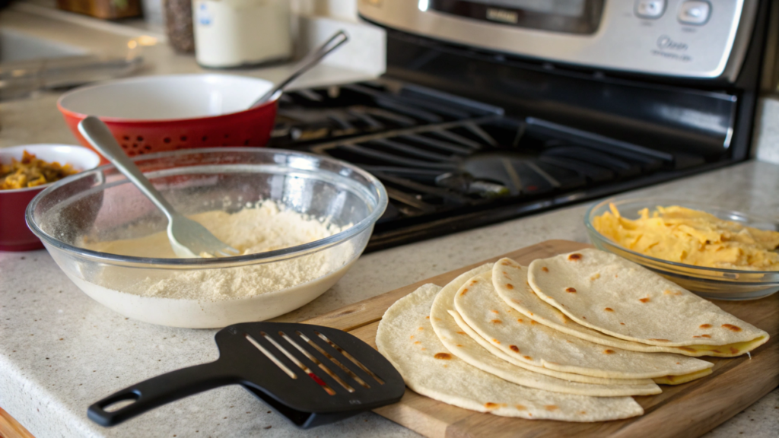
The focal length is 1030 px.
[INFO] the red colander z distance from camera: 114.6 centimeters
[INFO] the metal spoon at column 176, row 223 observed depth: 83.7 centimeters
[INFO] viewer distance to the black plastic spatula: 64.9 centimeters
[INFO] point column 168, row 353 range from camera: 72.2 centimeters
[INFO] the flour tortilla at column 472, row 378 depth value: 66.3 centimeters
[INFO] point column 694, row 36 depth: 102.1 centimeters
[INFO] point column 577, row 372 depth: 65.8 centimeters
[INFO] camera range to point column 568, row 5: 113.2 centimeters
